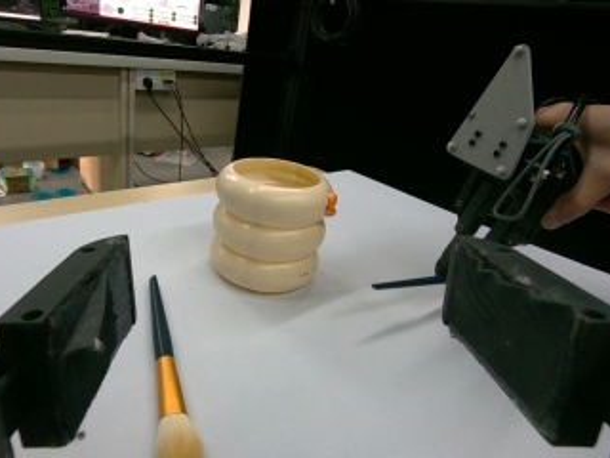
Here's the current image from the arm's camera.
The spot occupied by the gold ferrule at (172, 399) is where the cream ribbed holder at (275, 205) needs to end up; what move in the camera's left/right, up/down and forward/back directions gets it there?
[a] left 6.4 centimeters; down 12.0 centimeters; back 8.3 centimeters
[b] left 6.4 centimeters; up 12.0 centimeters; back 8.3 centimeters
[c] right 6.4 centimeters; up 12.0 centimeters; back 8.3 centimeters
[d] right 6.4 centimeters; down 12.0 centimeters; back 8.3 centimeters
a
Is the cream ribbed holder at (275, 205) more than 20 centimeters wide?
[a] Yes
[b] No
b
